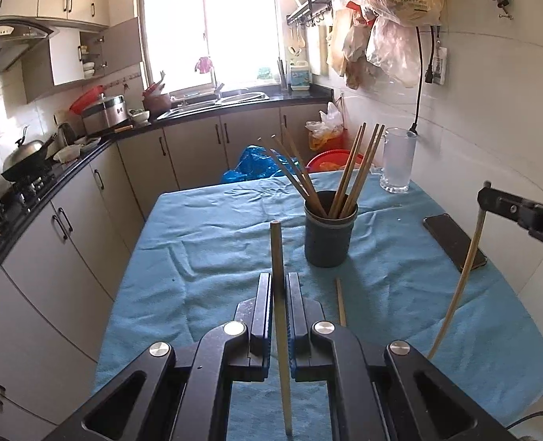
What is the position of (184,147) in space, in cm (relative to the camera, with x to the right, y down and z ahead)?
(-55.7, -46.1, 143.1)

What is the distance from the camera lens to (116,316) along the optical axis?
32.1cm

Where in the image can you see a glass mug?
[397, 161]

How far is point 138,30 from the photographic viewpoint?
1.284m

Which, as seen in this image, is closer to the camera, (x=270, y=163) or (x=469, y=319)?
(x=469, y=319)

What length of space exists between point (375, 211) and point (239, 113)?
1.146 metres

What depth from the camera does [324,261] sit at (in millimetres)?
381

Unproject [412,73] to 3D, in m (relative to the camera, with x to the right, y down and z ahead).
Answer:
(0.438, -0.461, 0.565)

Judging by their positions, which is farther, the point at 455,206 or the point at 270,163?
the point at 270,163

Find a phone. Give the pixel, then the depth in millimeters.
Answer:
[455, 240], 387 millimeters

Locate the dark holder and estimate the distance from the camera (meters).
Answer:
(330,236), 0.347 meters

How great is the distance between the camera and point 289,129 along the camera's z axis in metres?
1.457

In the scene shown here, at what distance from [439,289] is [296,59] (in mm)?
1810

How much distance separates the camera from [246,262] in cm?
41.6

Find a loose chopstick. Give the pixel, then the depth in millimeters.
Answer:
[340,301], 330 millimeters

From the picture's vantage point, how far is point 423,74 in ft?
1.780

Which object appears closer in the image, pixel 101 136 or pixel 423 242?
pixel 423 242

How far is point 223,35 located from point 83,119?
1.250m

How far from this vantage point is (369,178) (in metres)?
0.630

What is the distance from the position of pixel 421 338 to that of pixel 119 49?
94.06 inches

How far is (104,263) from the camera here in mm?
1088
